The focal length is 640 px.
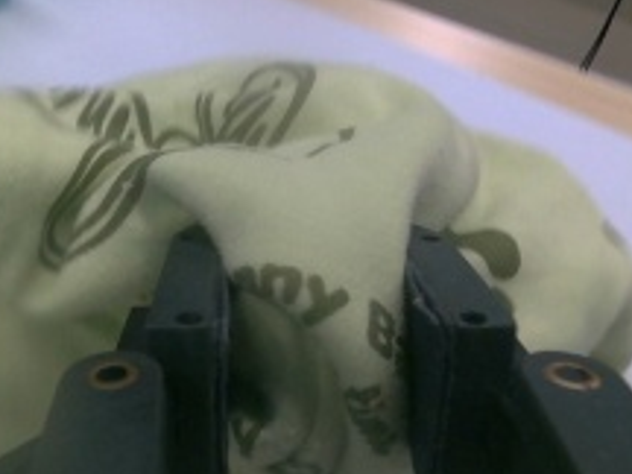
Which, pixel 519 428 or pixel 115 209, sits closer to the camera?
pixel 519 428

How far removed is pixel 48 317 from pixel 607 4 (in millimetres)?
1390

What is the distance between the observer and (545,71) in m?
0.41

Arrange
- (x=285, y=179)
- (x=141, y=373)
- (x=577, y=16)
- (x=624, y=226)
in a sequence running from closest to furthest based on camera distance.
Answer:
1. (x=141, y=373)
2. (x=285, y=179)
3. (x=624, y=226)
4. (x=577, y=16)

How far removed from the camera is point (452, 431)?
79 millimetres

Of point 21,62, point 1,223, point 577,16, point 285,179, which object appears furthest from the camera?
point 577,16

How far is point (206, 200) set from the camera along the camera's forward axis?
0.10 metres

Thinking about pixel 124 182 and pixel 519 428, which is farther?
pixel 124 182

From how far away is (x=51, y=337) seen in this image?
0.12m

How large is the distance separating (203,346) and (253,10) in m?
0.35

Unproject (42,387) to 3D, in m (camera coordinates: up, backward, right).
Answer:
(-0.028, -0.115, -0.052)

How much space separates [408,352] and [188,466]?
0.03 m

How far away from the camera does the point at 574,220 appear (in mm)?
141

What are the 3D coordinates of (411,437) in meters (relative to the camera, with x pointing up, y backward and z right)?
(-0.027, -0.087, 0.012)

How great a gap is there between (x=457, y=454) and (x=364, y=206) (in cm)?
3.6

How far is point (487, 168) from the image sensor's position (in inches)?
6.17

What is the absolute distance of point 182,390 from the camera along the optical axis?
7.4cm

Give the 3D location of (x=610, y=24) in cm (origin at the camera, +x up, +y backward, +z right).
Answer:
(41.5, -129.6, 56.8)

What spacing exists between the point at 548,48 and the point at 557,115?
3.818ft

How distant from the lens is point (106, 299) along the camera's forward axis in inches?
4.31

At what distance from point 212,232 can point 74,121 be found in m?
0.07

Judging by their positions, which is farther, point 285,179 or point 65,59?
point 65,59

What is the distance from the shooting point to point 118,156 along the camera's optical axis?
0.12 meters
